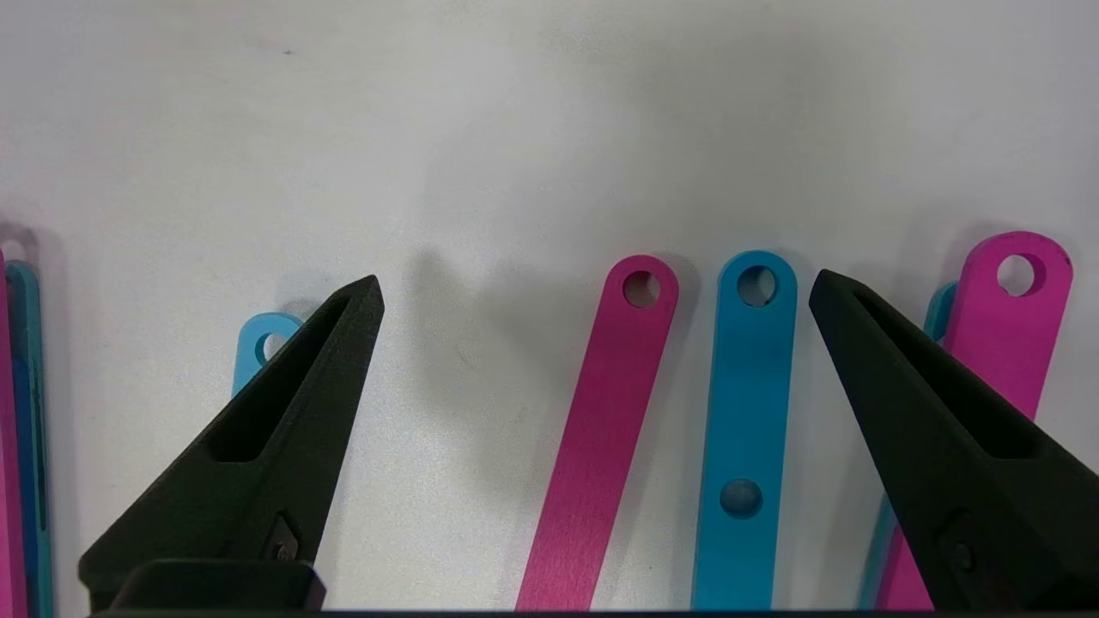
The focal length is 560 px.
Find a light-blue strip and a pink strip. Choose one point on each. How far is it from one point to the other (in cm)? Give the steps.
Light-blue strip: pixel (746, 429), depth ≈ 13.2 cm
Pink strip: pixel (601, 438), depth ≈ 13.7 cm
Gap in the image plane ≈ 3.4 cm
Depth gap = 13.7 − 13.2 = 0.5 cm
Distance = √(gap in the image plane² + depth gap²) = √(3.4² + 0.5²) = 3.4 cm
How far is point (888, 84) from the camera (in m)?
0.134
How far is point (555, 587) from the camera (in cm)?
13.8
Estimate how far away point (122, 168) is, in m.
0.162
